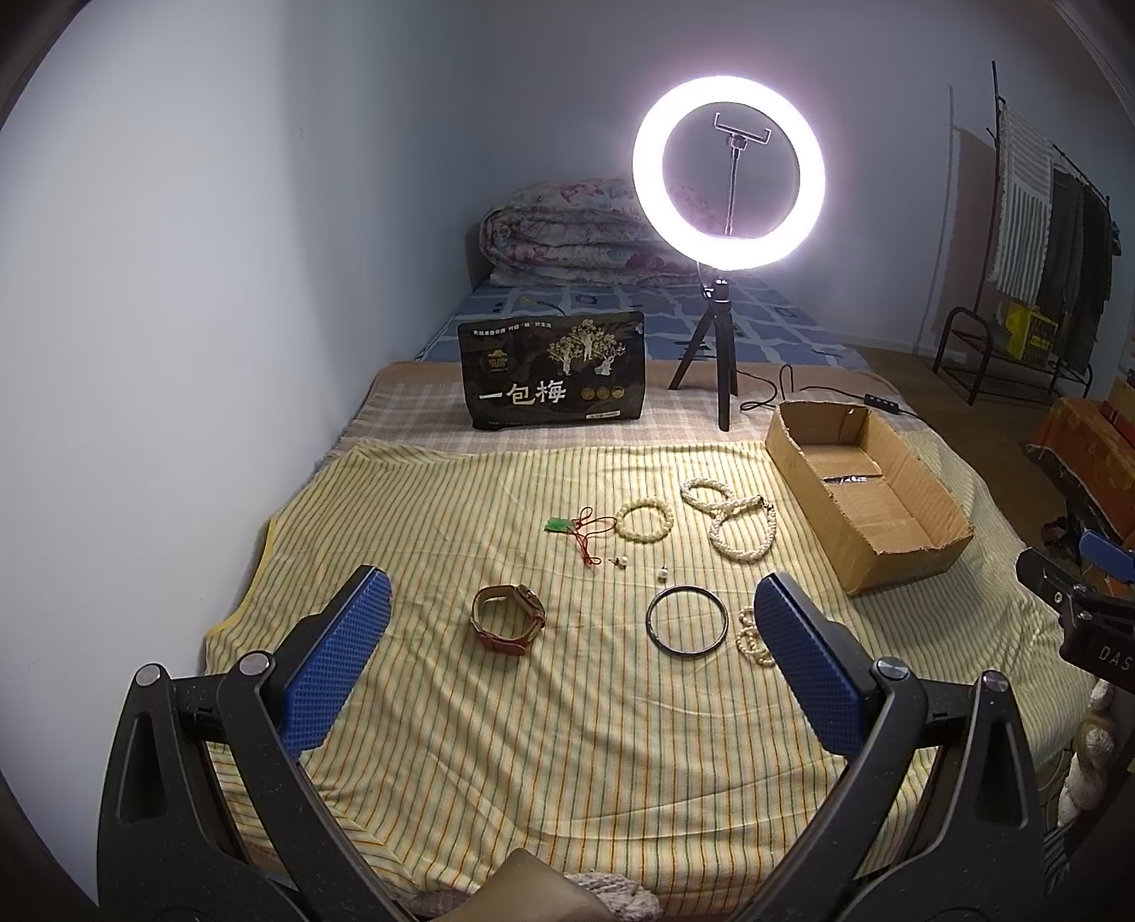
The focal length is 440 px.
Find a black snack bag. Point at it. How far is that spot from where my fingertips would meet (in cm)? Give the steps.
Where the fingertips would meet: pixel (567, 562), depth ≈ 13.1 cm
Black snack bag: pixel (545, 369), depth ≈ 54.9 cm
Ahead = object depth − fingertip depth = 54.9 − 13.1 = 41.8 cm
Right of the fingertips ≈ -2.9 cm
Down from the fingertips ≈ -13.4 cm
Total distance = √(ahead² + right² + down²) = √(41.8² + (-2.9)² + (-13.4)²) = 44.0 cm
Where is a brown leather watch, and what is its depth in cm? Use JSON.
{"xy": [502, 645], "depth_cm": 30.7}
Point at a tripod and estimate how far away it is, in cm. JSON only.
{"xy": [718, 312], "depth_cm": 54.7}
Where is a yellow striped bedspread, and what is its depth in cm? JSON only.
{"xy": [596, 750], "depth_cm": 24.9}
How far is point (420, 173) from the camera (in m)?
0.768
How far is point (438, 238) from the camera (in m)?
0.931
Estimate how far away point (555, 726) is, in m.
0.266
